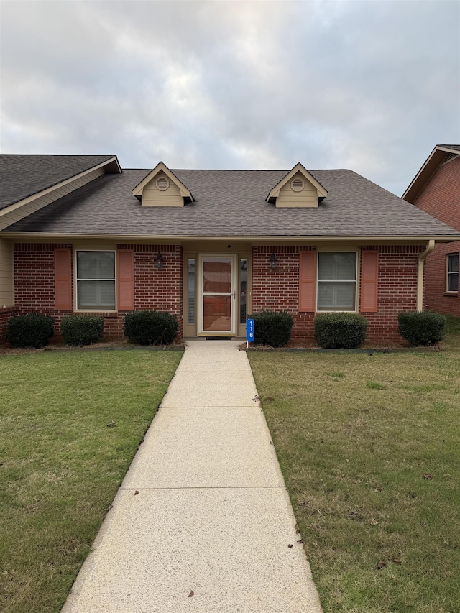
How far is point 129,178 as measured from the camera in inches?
573

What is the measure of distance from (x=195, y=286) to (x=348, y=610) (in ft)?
31.2

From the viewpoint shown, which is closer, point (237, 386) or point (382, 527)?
point (382, 527)

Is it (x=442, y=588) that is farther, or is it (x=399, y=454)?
(x=399, y=454)

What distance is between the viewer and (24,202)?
987 cm

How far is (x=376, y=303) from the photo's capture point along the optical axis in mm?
10500

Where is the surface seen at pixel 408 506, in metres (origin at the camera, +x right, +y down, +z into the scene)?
(1.36, 1.53, 3.03)

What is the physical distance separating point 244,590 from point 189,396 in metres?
3.75

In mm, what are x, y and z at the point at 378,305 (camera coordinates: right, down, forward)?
(3944, -38, 10547)

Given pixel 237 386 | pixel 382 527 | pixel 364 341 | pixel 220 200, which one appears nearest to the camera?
pixel 382 527

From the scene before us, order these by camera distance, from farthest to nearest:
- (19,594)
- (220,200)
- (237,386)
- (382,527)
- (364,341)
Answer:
(220,200) > (364,341) > (237,386) > (382,527) > (19,594)

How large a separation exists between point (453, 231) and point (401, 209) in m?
1.91

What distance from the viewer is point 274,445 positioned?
4172 millimetres

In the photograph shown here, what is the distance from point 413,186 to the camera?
18.5 m

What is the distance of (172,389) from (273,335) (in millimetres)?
3881

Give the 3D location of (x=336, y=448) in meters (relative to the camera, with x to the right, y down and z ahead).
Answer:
(1.08, 1.44, 4.02)

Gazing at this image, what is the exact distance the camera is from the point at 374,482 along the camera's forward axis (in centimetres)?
338

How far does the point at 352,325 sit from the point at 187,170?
9.47m

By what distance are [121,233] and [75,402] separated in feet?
18.1

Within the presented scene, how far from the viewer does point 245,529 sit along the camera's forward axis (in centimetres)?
283

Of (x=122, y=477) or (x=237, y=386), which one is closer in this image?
(x=122, y=477)

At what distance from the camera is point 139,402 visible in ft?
17.9

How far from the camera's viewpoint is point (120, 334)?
34.7ft
